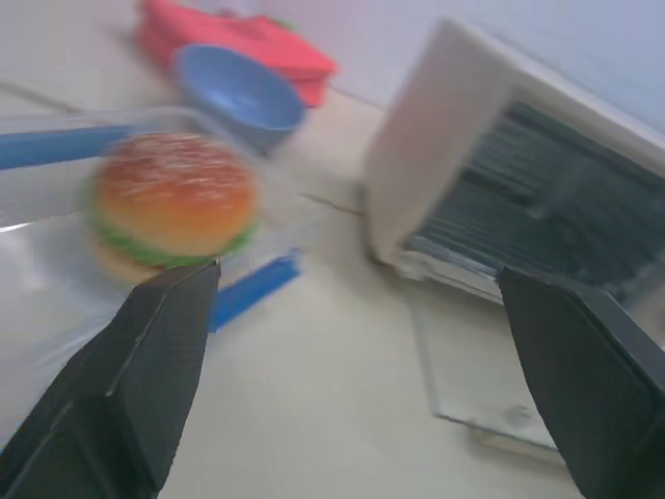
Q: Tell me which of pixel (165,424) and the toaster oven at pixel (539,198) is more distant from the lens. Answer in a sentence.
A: The toaster oven at pixel (539,198) is deeper.
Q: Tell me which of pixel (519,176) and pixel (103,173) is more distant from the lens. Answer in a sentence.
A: Pixel (519,176) is deeper.
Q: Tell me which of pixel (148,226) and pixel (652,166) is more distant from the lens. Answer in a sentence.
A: Pixel (652,166) is deeper.
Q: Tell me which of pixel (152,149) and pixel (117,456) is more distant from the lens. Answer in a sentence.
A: Pixel (152,149) is deeper.
